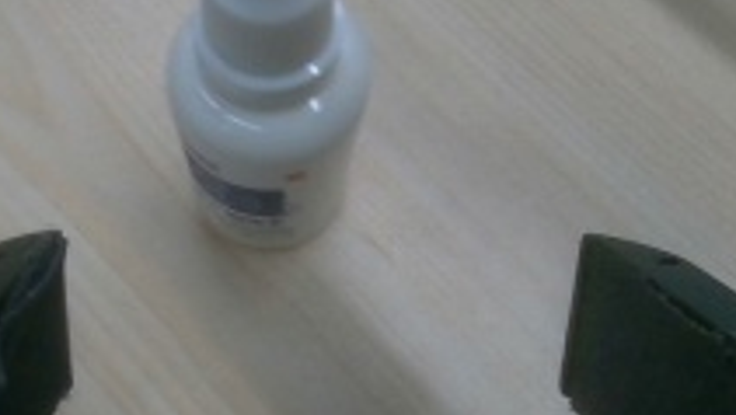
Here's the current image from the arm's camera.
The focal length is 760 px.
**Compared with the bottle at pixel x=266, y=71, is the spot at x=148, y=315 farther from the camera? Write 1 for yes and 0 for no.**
1

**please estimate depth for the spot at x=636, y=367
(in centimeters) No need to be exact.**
9

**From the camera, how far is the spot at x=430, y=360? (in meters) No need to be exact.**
0.15

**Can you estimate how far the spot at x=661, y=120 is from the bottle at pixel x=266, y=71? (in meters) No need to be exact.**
0.11

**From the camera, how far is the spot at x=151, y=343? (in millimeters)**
146

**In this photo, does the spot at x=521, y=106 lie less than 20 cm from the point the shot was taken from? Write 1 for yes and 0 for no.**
1

